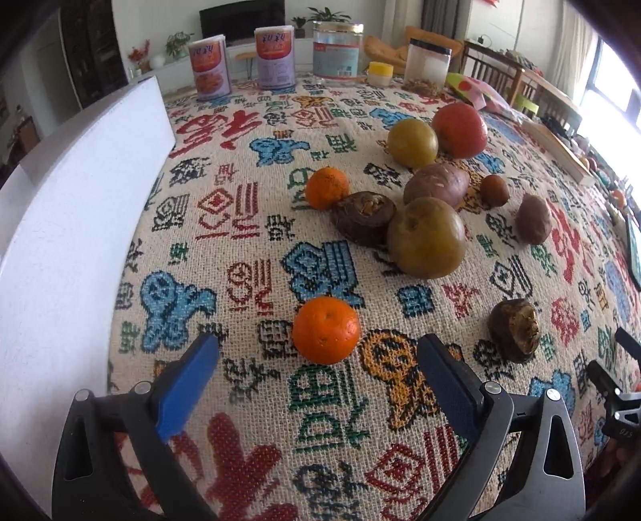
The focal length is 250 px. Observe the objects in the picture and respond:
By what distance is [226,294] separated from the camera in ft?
0.469

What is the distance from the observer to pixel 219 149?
0.231 metres

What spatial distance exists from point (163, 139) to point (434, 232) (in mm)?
283

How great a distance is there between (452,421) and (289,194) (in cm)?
18.1

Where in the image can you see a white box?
(75, 208)

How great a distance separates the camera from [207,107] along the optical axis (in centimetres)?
31.0

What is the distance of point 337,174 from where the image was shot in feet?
0.528

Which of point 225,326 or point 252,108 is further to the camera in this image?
point 252,108

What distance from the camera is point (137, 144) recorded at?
0.530 feet

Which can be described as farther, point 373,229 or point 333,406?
point 373,229

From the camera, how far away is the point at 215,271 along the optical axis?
15.1 cm

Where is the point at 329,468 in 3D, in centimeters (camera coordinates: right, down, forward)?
(0.6, 10.0, 9.2)

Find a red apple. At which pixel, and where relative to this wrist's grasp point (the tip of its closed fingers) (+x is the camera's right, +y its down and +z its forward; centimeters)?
[460, 128], offset (14.7, -17.5, 6.4)

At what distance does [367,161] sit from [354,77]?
25.9cm

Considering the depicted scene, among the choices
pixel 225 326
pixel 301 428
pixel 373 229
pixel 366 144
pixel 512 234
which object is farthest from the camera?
pixel 366 144

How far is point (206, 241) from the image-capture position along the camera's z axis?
164 mm

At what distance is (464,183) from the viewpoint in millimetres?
162

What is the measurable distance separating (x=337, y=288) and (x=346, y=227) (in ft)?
0.130

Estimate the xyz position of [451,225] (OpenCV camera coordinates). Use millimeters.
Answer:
(72, -22, 118)
